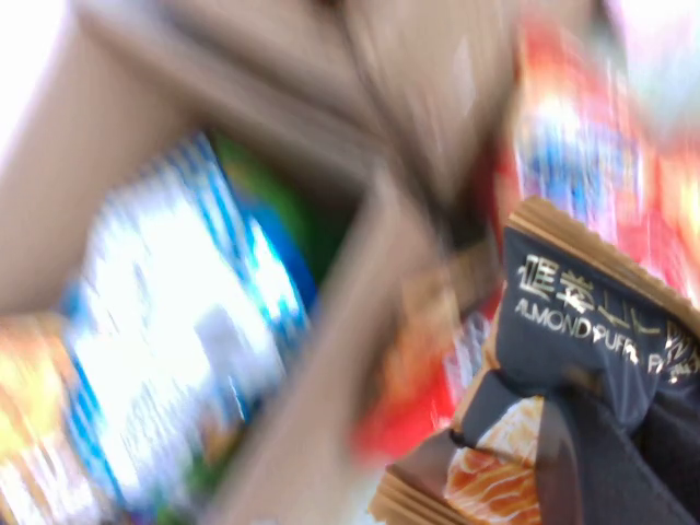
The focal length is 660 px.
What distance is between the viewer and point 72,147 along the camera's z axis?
372mm

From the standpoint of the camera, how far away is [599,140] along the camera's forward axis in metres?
0.354

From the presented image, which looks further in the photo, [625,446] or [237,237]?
[237,237]

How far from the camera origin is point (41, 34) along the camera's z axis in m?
0.337

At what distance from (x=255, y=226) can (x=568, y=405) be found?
26.2cm

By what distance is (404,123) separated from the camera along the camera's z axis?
328 mm

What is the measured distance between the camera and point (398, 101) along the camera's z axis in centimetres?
32.8

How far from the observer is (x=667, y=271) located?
1.076 feet

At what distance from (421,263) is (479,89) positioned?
10.6cm

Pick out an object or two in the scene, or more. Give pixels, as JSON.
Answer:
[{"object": "blue-white bag", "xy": [165, 329]}, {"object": "snack", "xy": [580, 329]}]

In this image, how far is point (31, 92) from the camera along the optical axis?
34.0 centimetres

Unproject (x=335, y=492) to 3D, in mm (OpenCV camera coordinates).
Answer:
(-5, 105, 314)

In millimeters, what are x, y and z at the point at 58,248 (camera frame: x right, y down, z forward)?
(-170, -13, 393)

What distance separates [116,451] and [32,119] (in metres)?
0.175

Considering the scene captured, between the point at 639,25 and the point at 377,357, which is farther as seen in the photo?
the point at 639,25

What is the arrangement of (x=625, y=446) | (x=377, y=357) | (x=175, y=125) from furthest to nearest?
(x=175, y=125) > (x=377, y=357) > (x=625, y=446)

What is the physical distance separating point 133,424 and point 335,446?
3.87 inches

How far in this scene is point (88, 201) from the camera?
390 mm
